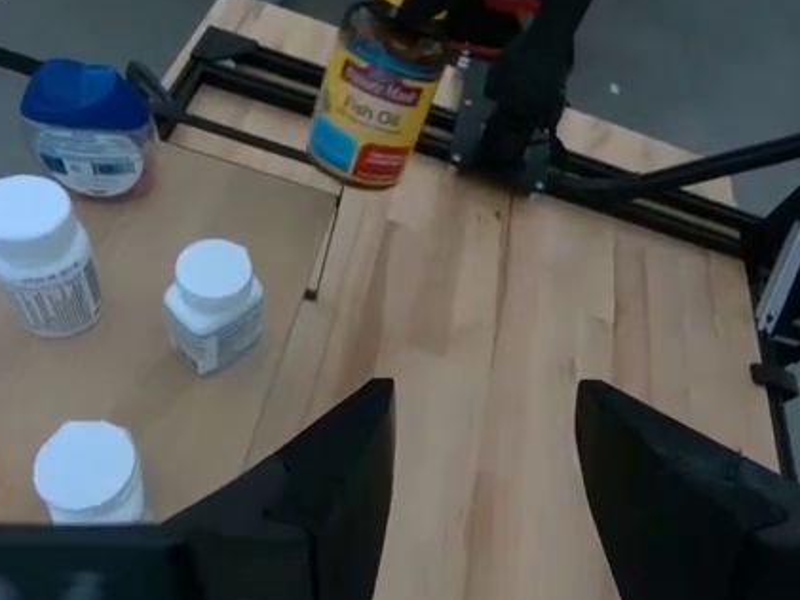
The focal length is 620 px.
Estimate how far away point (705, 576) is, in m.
0.067
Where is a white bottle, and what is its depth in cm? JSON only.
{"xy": [31, 232], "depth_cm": 30.0}
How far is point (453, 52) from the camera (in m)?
0.406
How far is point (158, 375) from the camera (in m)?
0.374
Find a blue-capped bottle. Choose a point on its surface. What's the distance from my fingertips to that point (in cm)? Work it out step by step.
Where the fingertips would meet: pixel (496, 413), depth ≈ 11.0 cm
Blue-capped bottle: pixel (90, 135), depth ≈ 37.5 cm
Ahead = object depth − fingertip depth = 37.5 − 11.0 = 26.5 cm
Right of the fingertips ≈ -22.5 cm
Down from the fingertips ≈ -12.4 cm
Total distance = √(ahead² + right² + down²) = √(26.5² + (-22.5)² + (-12.4)²) = 36.9 cm
